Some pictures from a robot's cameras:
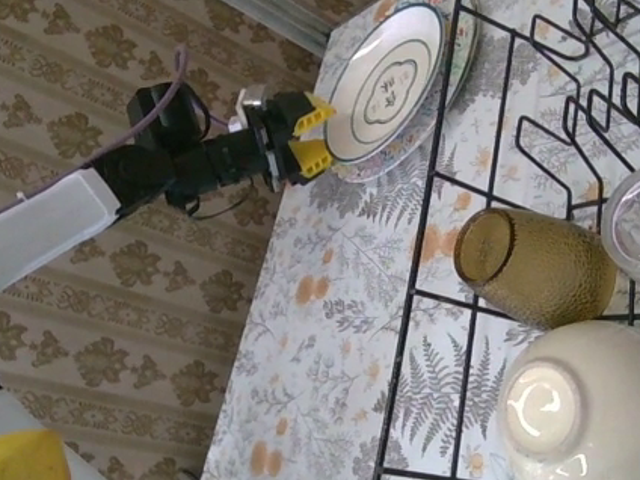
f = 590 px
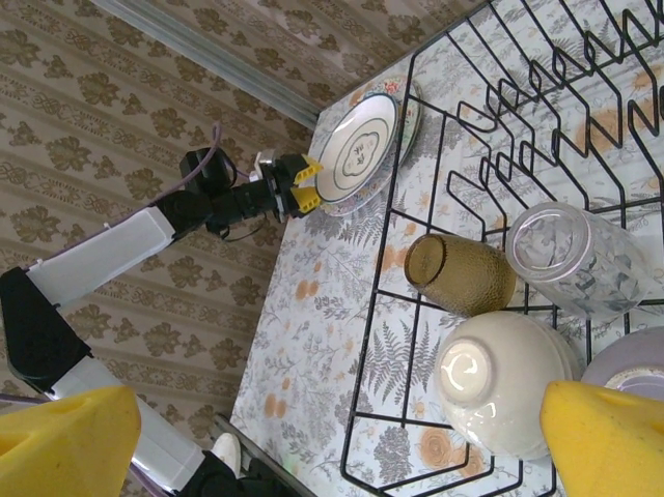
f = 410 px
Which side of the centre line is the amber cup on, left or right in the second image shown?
right
